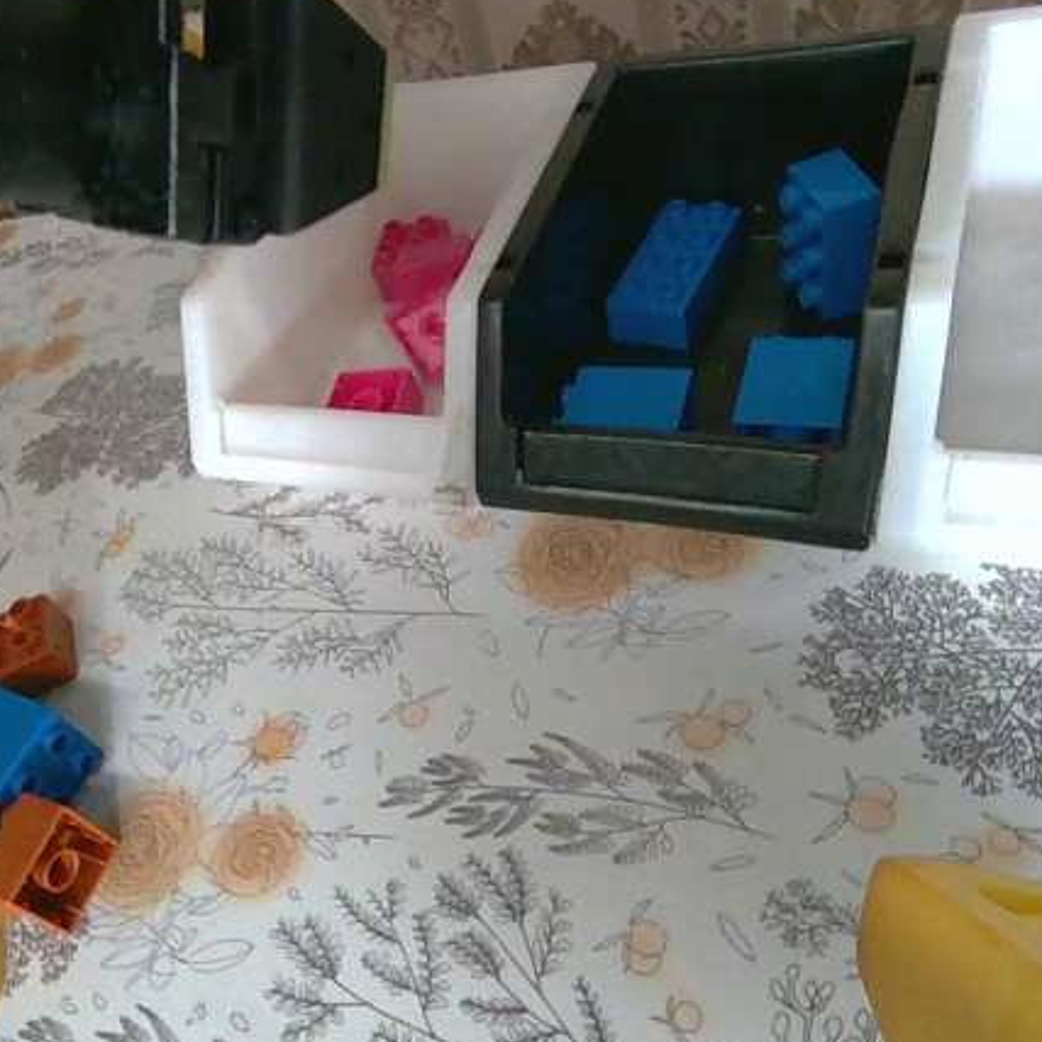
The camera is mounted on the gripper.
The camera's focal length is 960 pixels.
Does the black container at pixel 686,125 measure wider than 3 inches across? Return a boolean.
True

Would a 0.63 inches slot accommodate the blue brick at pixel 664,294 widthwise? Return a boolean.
False

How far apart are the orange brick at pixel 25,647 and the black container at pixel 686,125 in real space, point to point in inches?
12.5

